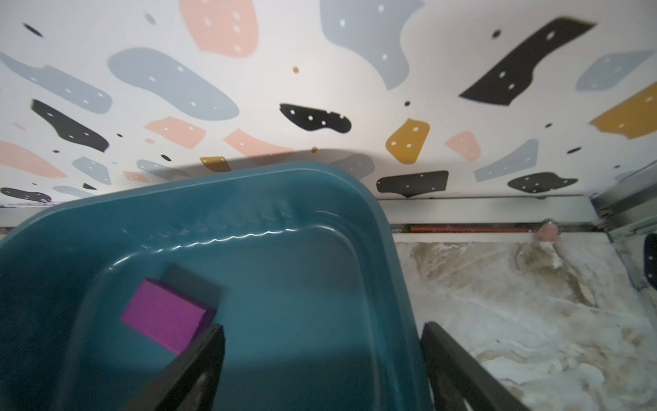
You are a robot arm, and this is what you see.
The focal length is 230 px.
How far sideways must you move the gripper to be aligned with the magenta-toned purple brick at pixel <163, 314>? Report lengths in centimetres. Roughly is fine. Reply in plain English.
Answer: To line the gripper up with the magenta-toned purple brick at pixel <163, 314>, it needs to move 11 cm to the left.
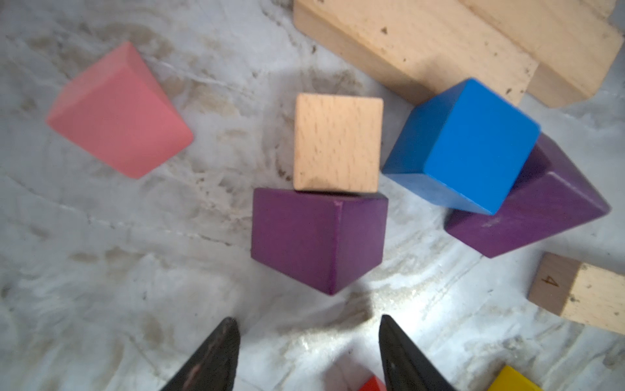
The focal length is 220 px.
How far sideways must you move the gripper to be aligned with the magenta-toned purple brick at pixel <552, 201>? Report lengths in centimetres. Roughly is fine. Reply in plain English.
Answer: To line the gripper up with the magenta-toned purple brick at pixel <552, 201>, it needs to move 8 cm to the right.
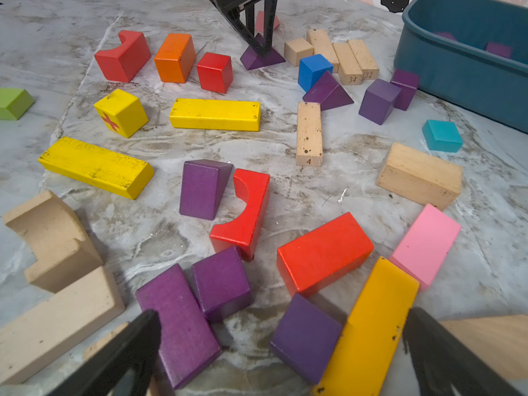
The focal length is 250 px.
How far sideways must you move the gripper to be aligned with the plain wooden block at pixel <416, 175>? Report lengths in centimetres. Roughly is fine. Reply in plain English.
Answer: To line the gripper up with the plain wooden block at pixel <416, 175>, it needs to move 11 cm to the right.
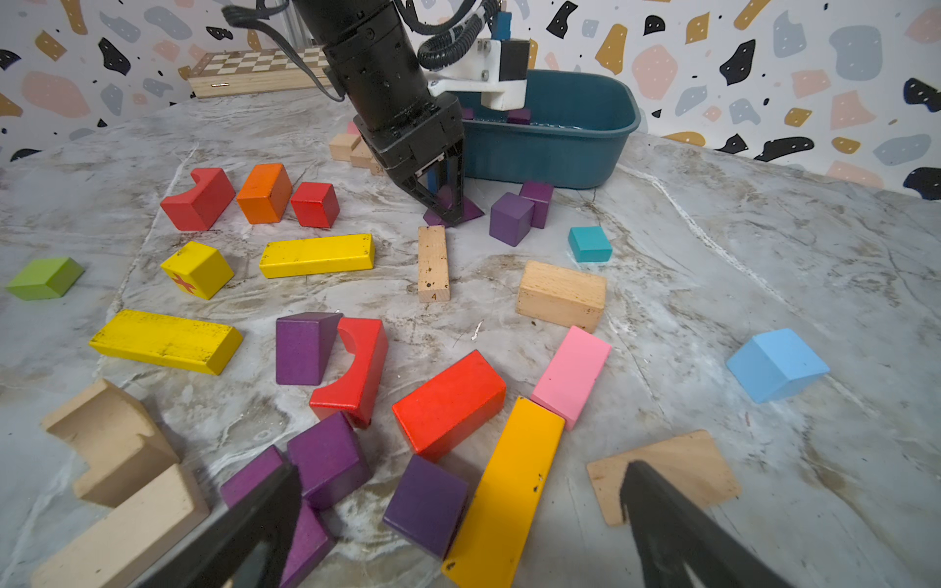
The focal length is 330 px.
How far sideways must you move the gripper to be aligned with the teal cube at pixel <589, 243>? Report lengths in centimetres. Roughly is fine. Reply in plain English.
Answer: To line the gripper up with the teal cube at pixel <589, 243>, it needs to move 11 cm to the right.
